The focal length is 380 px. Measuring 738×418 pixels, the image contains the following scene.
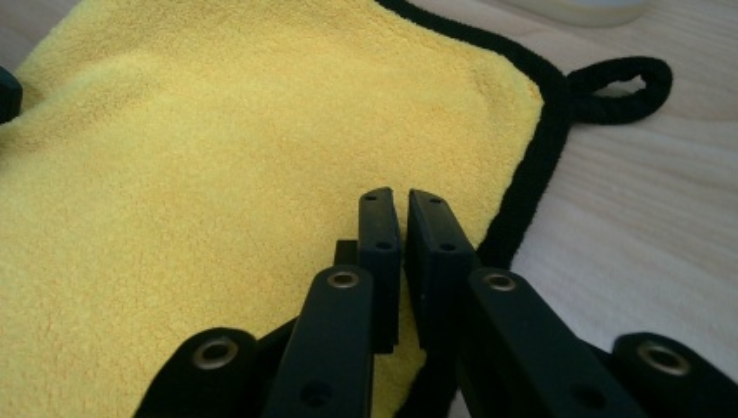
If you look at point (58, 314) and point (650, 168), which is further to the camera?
point (650, 168)

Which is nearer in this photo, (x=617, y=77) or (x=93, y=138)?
(x=93, y=138)

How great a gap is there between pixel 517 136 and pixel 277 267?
8.2cm

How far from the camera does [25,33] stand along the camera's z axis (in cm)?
17.3

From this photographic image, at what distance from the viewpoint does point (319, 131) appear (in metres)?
0.123

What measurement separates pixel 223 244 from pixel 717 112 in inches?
7.20

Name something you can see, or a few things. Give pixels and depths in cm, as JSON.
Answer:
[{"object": "table", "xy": [643, 227], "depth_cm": 11.8}]

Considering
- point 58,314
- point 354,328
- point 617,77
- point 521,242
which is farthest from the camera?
point 617,77

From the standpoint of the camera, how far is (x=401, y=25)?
0.481 feet

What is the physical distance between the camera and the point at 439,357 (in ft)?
0.269

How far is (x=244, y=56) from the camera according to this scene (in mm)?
146

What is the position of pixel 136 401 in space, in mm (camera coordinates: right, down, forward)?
(-48, 40, 78)

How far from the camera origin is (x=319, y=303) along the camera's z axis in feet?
0.204

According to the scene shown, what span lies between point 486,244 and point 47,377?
10.5 centimetres

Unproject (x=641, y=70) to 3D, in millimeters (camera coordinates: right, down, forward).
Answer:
(105, -53, 144)

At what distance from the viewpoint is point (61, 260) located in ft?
0.314

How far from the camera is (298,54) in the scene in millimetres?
147

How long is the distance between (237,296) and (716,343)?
12.5 cm
